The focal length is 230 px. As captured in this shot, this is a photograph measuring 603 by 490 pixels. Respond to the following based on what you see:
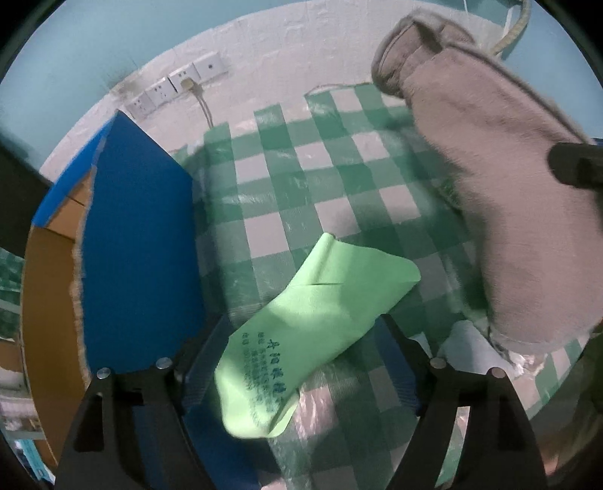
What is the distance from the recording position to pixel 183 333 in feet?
0.427

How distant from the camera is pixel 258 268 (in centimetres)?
17.1

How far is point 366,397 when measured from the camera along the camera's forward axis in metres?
0.136

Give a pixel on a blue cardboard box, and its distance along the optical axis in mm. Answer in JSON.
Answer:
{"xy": [135, 241], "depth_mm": 110}

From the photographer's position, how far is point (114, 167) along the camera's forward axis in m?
0.100

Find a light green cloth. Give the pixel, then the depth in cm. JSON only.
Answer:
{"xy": [301, 328], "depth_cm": 13.7}

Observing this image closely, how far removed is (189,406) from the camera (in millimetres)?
61

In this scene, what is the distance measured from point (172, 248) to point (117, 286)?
0.065m

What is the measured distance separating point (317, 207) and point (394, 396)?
160mm

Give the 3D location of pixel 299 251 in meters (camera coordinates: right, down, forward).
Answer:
(0.000, -0.002, 0.176)

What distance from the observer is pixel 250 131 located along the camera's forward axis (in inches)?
8.44

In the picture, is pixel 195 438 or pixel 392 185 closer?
pixel 195 438

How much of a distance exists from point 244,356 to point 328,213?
0.126 meters

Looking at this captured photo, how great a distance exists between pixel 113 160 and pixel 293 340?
15.9 cm

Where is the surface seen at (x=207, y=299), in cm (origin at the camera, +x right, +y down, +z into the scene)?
(-7.3, 3.6, 16.9)

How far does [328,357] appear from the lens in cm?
13.2

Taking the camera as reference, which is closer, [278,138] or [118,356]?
[118,356]

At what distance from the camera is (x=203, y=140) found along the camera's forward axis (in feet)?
0.706

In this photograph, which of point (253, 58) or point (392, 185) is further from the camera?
point (253, 58)
